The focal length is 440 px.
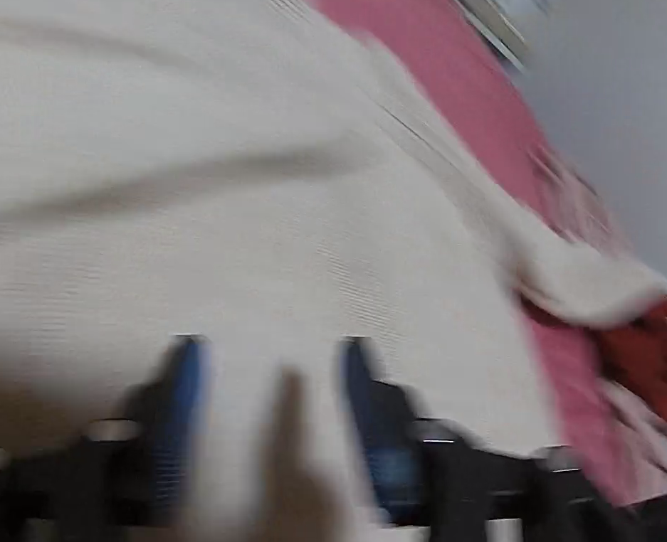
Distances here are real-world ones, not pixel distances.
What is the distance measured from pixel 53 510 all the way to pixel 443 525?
6.3 cm

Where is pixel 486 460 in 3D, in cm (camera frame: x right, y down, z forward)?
(3.2, 3.9, 7.9)

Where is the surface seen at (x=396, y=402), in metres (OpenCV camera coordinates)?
(0.015, 0.031, 0.099)

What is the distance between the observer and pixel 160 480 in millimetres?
66

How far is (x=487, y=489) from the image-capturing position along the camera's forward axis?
7.1 cm

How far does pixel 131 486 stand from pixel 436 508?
53 millimetres

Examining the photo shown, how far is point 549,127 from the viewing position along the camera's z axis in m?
1.561

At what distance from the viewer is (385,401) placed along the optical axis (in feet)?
0.324

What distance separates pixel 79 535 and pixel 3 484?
0.020 metres

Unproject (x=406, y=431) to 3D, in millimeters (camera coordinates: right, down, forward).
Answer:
(16, 34, 88)

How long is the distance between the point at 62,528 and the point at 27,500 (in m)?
0.015

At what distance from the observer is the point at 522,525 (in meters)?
0.073

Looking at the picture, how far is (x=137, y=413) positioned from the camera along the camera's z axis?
7.9cm

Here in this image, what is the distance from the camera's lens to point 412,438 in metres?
0.086

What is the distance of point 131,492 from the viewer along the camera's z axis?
6.3 centimetres

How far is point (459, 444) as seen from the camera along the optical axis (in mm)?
83
